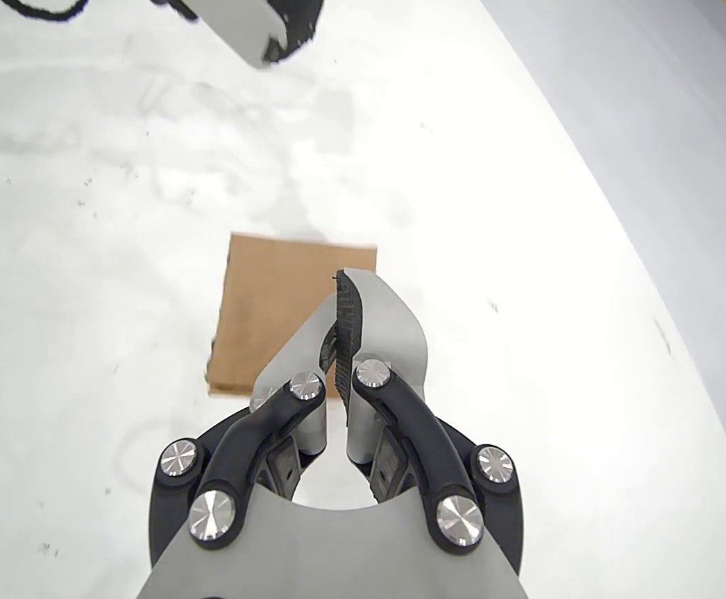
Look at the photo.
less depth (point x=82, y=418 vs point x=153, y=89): Point x=82, y=418.
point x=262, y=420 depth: 0.077 m.
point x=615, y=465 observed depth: 0.251 m.
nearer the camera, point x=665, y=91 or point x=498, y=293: Point x=498, y=293.
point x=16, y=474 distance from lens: 0.208 m.
